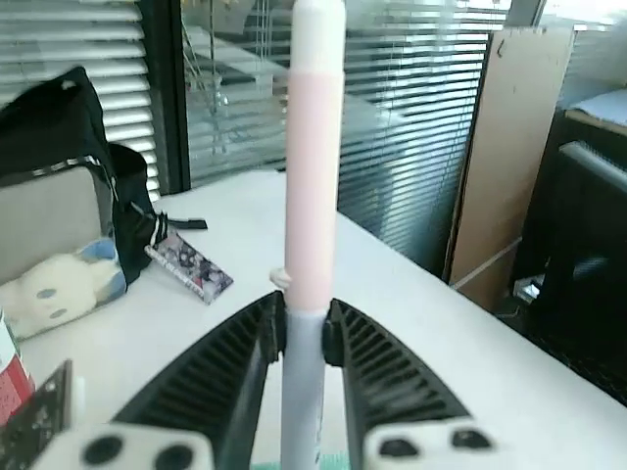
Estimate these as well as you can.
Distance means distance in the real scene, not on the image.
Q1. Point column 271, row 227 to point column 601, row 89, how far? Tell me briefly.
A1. Close to 126.1 cm.

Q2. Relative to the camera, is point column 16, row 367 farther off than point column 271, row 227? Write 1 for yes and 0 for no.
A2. 0

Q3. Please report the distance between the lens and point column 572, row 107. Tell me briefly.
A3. Approximately 125.6 cm.

